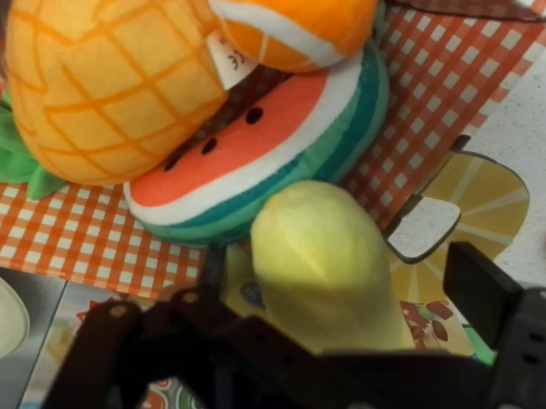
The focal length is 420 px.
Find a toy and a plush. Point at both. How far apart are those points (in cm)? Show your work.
Toy: at (300, 138), depth: about 15.0 cm
Plush: at (116, 87), depth: about 13.4 cm
Gap across the image: about 6.3 cm
Depth gap = 15.0 - 13.4 = 1.6 cm
Straight-line distance = sqrt(gap across the image^2 + depth gap^2) = sqrt(6.3^2 + 1.6^2) = 6.5 cm
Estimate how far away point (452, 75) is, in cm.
16.0
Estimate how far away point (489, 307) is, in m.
0.131
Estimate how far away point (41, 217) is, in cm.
20.3
